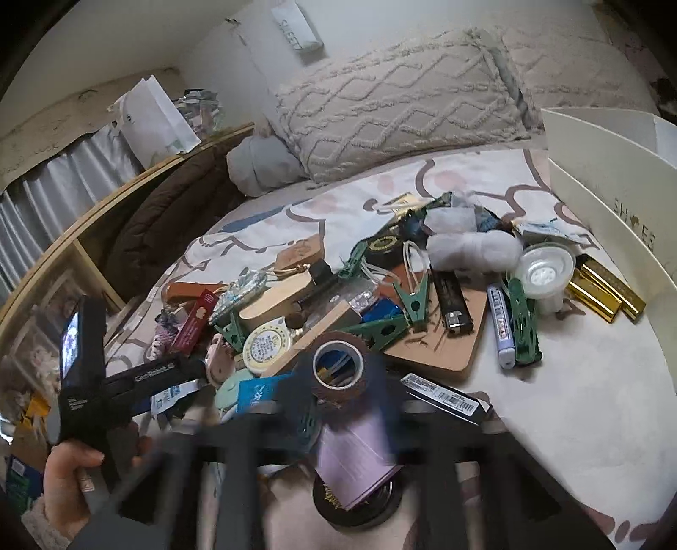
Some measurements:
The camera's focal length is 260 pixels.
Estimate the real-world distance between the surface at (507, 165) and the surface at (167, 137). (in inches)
39.1 inches.
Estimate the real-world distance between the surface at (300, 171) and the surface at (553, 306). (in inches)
32.8 inches.
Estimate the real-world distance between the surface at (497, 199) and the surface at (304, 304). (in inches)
10.5 inches.
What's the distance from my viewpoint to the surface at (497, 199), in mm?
272 millimetres.
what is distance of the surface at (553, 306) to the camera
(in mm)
139 millimetres.
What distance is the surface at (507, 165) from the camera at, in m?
0.291 metres.
